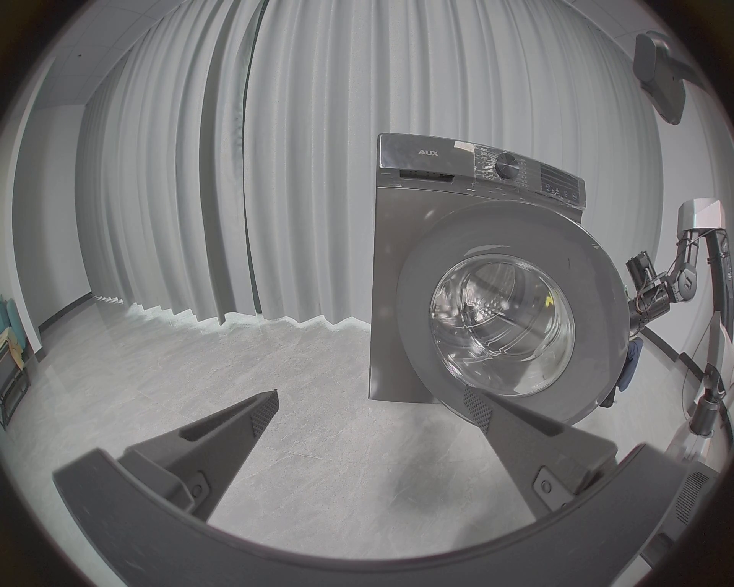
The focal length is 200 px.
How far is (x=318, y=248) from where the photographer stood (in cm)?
103.1

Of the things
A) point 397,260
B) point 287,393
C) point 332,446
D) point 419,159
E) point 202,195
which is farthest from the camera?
point 202,195

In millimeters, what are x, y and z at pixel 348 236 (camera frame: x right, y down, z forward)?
(-94, -294, 1017)

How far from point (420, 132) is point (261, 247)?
3.286 feet

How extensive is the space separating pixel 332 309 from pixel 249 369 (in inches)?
21.42

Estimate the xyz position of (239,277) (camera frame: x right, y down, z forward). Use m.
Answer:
(-0.761, -0.093, 1.073)

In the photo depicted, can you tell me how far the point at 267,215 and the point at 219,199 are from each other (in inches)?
12.52

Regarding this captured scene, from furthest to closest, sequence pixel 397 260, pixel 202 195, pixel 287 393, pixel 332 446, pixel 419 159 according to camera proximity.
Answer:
1. pixel 202 195
2. pixel 287 393
3. pixel 332 446
4. pixel 397 260
5. pixel 419 159

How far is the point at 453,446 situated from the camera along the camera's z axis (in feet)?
1.712

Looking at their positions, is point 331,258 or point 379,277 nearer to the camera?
point 379,277

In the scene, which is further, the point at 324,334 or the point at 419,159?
the point at 324,334

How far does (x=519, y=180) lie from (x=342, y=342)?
0.986m

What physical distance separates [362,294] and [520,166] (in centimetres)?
91.1

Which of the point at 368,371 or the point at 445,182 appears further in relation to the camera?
the point at 368,371

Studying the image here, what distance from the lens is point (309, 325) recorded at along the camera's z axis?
3.847ft

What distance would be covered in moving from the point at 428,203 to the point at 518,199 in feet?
0.743

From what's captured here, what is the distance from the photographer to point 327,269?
1.058 m

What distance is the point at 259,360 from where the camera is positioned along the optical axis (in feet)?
2.853

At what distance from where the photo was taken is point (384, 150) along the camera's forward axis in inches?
14.52

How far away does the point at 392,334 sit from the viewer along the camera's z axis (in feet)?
1.819

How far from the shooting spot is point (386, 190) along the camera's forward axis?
407 millimetres

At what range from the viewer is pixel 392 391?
65.7 cm

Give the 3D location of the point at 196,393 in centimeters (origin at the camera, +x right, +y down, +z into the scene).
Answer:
(-72.5, 42.9, 62.9)
